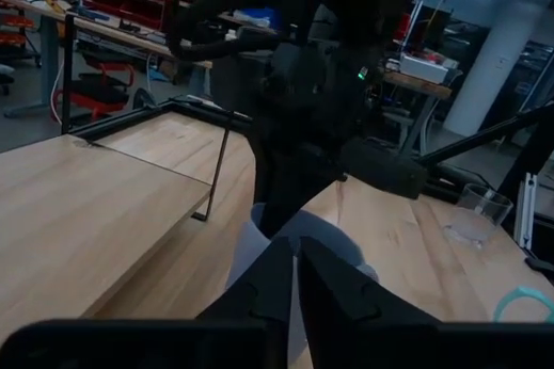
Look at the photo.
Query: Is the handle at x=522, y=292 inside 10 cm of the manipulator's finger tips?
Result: No.
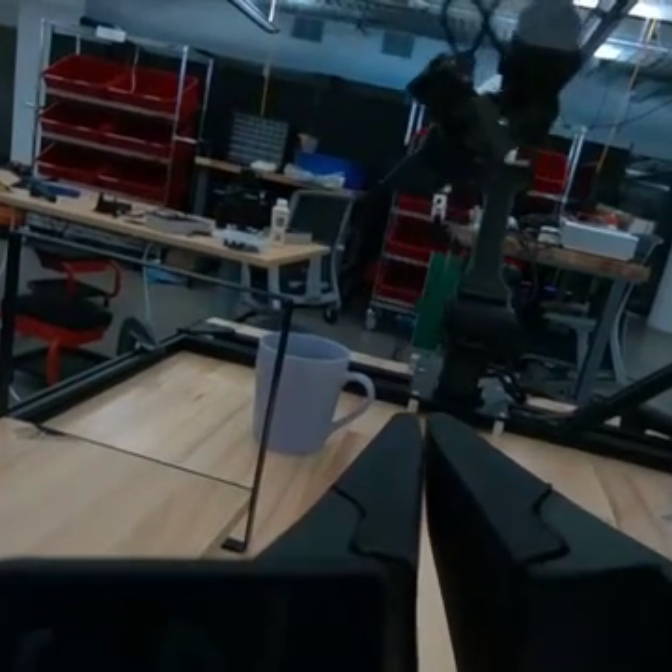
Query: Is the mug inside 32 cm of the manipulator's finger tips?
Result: No.
